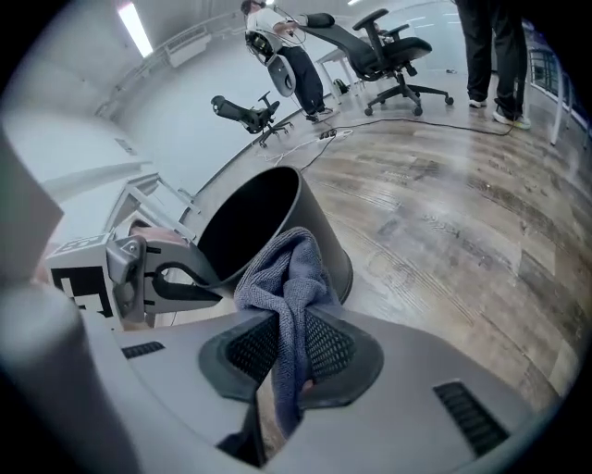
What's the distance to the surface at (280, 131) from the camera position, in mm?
About 2121 millimeters.

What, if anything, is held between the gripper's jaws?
The gripper is holding a grey-blue cloth.

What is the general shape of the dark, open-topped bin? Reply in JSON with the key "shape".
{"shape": "cylindrical"}

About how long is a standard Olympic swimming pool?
50 metres

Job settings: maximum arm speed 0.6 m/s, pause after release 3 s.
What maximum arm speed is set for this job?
The maximum arm speed is set to 0.6 m/s.

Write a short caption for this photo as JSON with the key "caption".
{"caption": "Wrist-camera view of a room with a wood-look floor, office chairs and people in the background"}

